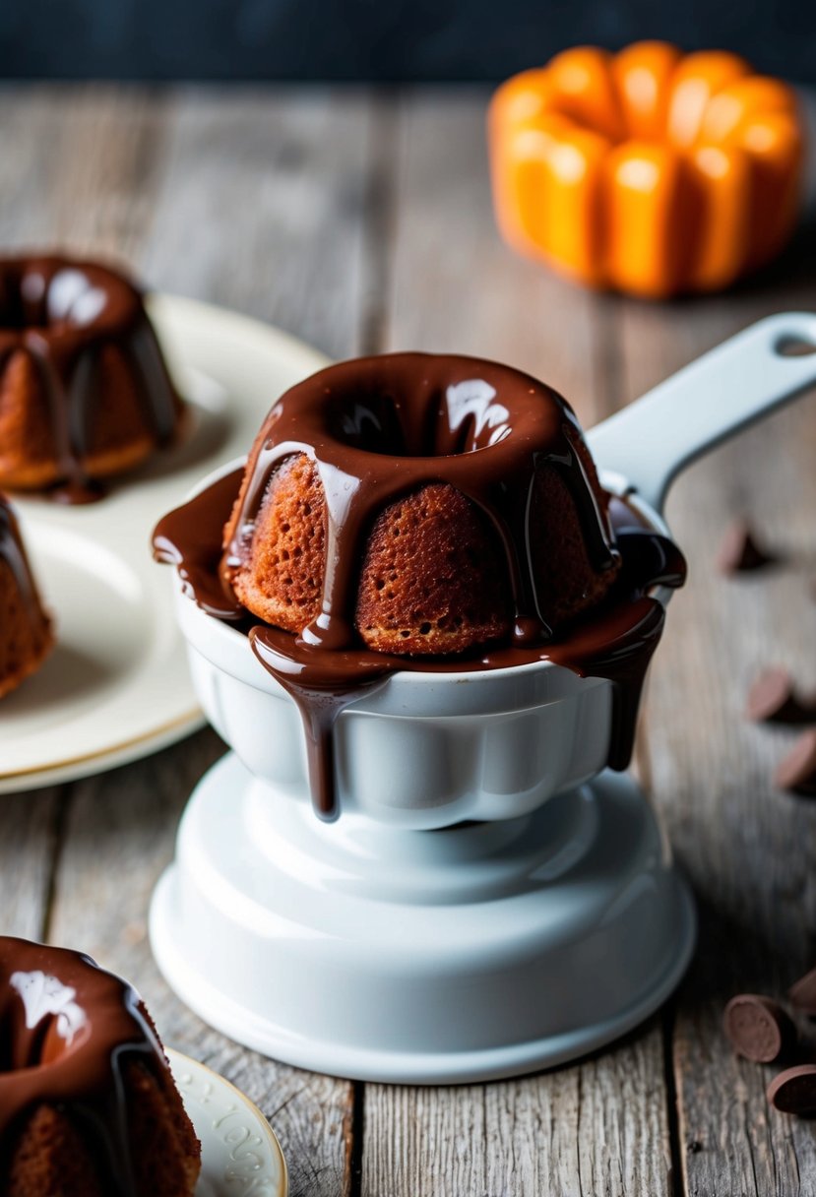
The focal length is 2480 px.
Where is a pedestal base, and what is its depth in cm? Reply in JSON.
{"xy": [419, 931], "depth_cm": 48.6}
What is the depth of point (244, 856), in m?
0.51
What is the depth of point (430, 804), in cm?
47.4
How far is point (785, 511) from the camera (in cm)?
68.5
